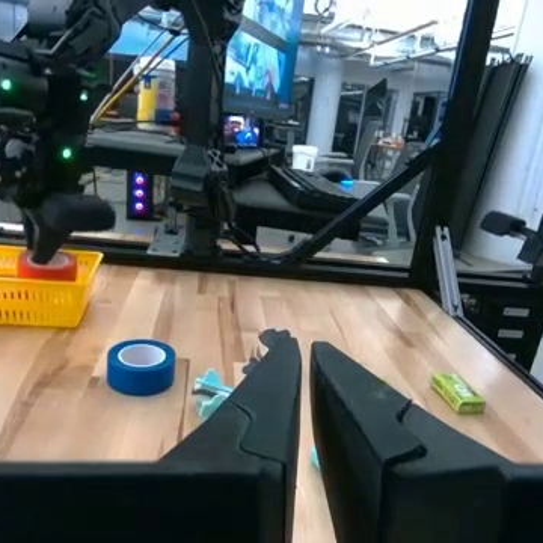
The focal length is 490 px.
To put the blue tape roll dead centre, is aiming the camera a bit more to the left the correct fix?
yes

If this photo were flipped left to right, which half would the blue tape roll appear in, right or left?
right

